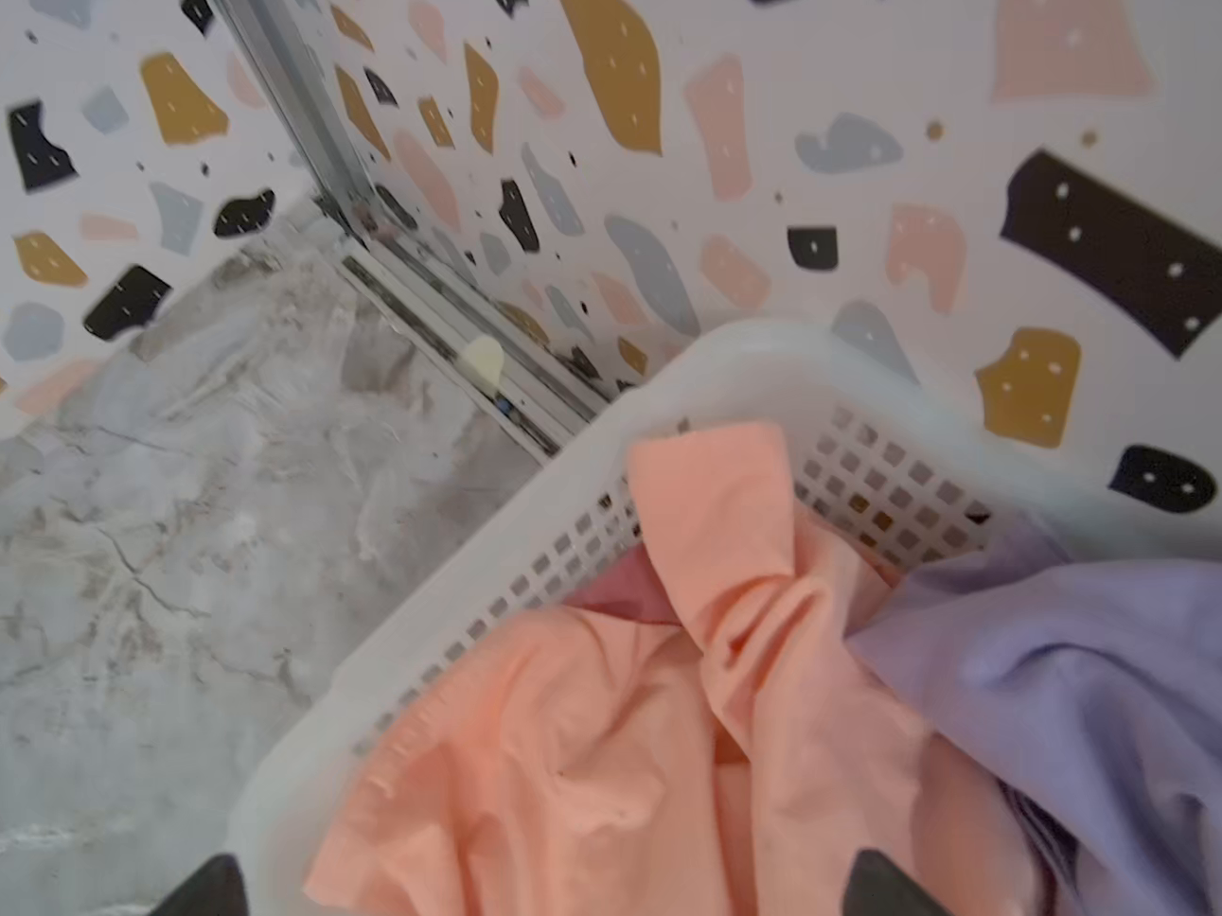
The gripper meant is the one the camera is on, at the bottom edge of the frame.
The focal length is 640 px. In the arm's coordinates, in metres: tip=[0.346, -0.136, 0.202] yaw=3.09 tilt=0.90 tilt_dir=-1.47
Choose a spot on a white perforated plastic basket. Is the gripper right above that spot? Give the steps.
White perforated plastic basket: pixel (734, 376)
Going straight down, the gripper lands at: (607, 854)
Error right in the picture: about 0.053 m
Error up in the picture: about 0.147 m
Picture right, in the arm's axes = (cos(yaw), sin(yaw)) = (cos(3.09), sin(3.09)) = (-0.999, 0.052)
Picture up, in the arm's axes = (-sin(yaw), cos(yaw)) = (-0.052, -0.999)
Move = error right * picture right + error up * picture up = 0.053 * (-0.999, 0.052) + 0.147 * (-0.052, -0.999) = (-0.061, -0.144) m
New position = tip + move = (0.346, -0.136) + (-0.061, -0.144) = (0.285, -0.280) m
Length of the move = sqrt((-0.061)^2 + (-0.144)^2) = 0.156 m
Lined up (within 0.02 m)? 0.156 >= 0.02, so no
